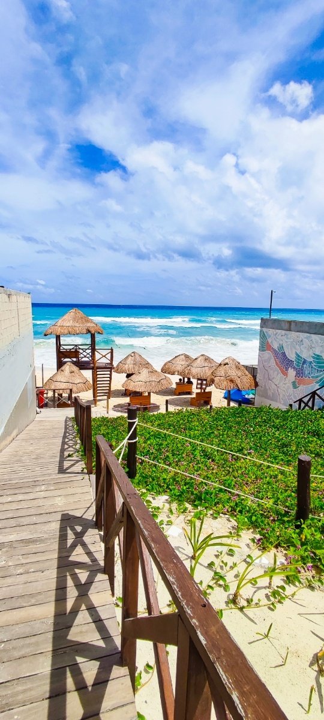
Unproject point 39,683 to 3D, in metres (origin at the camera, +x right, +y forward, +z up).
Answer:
(-0.64, 1.90, -1.71)

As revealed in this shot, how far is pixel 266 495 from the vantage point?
5.32 m

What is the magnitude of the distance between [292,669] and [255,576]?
0.96 meters

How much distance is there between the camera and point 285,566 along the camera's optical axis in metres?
3.72

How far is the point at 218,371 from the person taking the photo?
16.4 meters

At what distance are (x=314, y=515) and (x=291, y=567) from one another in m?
1.36

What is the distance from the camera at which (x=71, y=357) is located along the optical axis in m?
19.5

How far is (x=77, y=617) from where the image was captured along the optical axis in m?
2.34

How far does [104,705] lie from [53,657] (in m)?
0.42

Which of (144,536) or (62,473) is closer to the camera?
(144,536)

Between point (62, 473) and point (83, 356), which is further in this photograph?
point (83, 356)

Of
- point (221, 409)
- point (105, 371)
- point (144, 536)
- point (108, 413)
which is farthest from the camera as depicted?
point (105, 371)

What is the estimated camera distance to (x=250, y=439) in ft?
26.3

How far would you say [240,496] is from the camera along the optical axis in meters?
5.30

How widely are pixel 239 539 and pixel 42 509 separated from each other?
7.49 ft

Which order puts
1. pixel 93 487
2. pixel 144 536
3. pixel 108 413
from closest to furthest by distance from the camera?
pixel 144 536
pixel 93 487
pixel 108 413

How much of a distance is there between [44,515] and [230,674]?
3.17 meters

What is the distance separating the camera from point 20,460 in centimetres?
581

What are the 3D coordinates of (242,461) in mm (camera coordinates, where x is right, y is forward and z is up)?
(1498, 6684, -1877)

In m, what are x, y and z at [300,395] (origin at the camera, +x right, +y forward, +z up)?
(5.10, 13.28, -1.32)

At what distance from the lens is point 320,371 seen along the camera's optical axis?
12.3 m

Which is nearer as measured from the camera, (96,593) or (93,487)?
(96,593)

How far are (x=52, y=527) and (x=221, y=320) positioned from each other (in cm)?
7115
